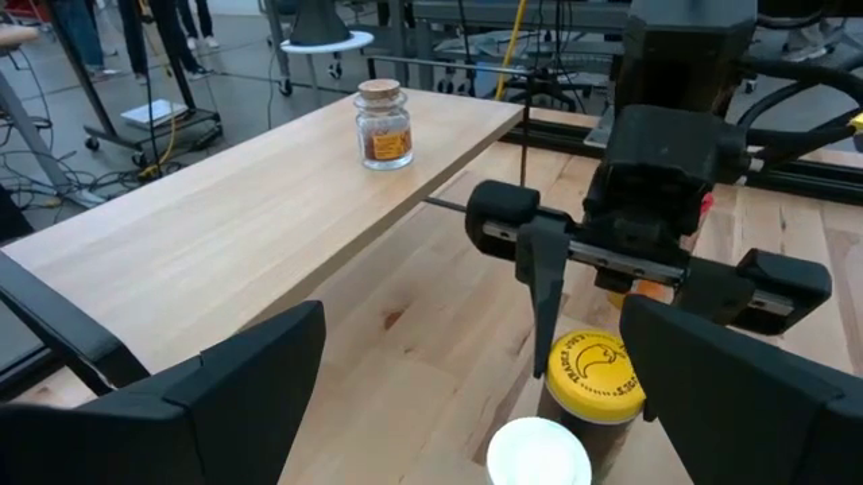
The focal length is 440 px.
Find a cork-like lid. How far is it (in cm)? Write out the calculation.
Pixel: (379, 88)
Edge pixels: (359, 89), (399, 89)
Apparent span = 399 - 359 = 40 px
True span: about 2.9 cm
Distance = focal length * true span / apparent span = 440 * 2.9 / 40 = 31.9 cm
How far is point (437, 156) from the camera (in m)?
0.356
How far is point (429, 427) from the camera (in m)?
0.321
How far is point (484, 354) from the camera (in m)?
0.373
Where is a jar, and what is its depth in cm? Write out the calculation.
Pixel: (382, 119)
Edge pixels: (378, 80), (388, 169)
Apparent span = sqrt((388 - 378)^2 + (169 - 80)^2) = 90 px
True span: about 6.4 cm
Distance = focal length * true span / apparent span = 440 * 6.4 / 90 = 31.3 cm
